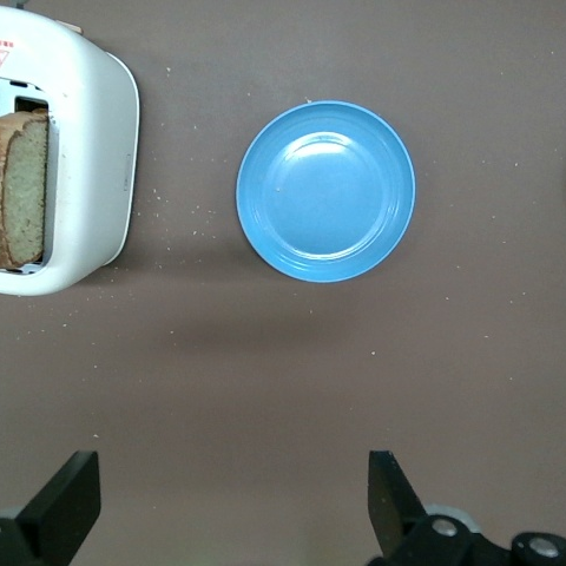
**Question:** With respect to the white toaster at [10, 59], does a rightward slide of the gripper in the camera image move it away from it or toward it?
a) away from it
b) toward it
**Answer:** a) away from it

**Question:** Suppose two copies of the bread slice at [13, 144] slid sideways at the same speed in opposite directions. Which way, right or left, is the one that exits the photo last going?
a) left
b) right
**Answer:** b) right

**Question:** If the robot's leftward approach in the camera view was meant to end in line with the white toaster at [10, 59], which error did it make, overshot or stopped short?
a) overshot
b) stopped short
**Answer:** b) stopped short

